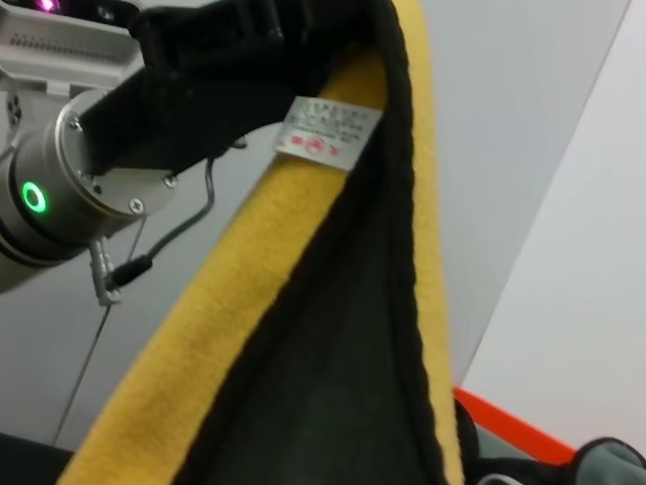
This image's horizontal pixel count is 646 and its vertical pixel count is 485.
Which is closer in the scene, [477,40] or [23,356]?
[23,356]

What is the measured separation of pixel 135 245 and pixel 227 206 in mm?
93

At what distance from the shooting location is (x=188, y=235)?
76.3 cm

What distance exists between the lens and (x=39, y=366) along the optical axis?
0.734 metres

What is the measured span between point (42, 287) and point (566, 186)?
54.1 centimetres

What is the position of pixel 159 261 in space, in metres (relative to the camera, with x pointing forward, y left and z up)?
(0.757, 0.153, -0.018)

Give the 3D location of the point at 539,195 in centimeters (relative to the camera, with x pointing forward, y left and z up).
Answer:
(89.0, -23.8, 5.1)

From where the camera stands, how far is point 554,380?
777 millimetres

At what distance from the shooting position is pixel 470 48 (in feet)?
2.737

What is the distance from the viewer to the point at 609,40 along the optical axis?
35.11 inches

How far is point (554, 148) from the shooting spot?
0.888 meters

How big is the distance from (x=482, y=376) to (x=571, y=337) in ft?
0.407

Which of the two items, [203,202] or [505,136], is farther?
[505,136]

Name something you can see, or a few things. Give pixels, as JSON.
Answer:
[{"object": "towel", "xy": [327, 384]}]

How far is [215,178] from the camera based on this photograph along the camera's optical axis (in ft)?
2.504

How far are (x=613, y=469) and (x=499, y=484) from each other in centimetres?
23.3

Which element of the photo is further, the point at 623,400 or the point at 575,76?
the point at 575,76

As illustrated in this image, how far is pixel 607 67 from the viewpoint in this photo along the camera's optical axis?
0.888m
